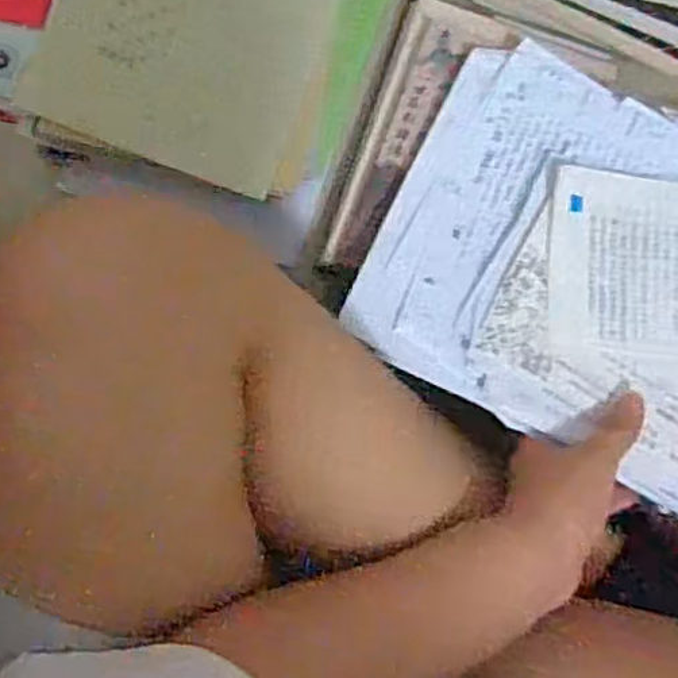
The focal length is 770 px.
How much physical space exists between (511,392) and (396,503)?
94mm

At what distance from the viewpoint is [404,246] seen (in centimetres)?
47.0

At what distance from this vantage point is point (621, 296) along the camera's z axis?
47.9cm

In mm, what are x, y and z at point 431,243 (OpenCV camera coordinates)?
(55, -59, 473)

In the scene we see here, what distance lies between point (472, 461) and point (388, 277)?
0.109 m

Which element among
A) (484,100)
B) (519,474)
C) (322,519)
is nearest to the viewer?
(322,519)

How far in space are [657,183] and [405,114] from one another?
0.503ft

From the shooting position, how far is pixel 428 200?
480 millimetres

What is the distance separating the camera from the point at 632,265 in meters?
0.481

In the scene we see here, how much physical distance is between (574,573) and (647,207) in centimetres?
21.1

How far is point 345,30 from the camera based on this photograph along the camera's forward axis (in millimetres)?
524

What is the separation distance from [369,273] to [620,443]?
159 millimetres

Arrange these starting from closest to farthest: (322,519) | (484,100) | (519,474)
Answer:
(322,519) < (519,474) < (484,100)

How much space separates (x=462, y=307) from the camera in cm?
46.3

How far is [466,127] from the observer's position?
0.487 m

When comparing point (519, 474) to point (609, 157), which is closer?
point (519, 474)

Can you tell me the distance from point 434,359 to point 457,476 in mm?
63

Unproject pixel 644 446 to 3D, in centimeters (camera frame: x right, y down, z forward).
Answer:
(16.4, 5.5, 46.6)

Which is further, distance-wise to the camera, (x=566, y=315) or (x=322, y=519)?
(x=566, y=315)

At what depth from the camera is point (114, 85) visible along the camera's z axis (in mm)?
473

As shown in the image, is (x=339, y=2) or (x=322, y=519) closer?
(x=322, y=519)

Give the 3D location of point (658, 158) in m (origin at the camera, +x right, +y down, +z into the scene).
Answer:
(0.193, -0.113, 0.494)

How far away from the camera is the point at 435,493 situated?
1.383 ft
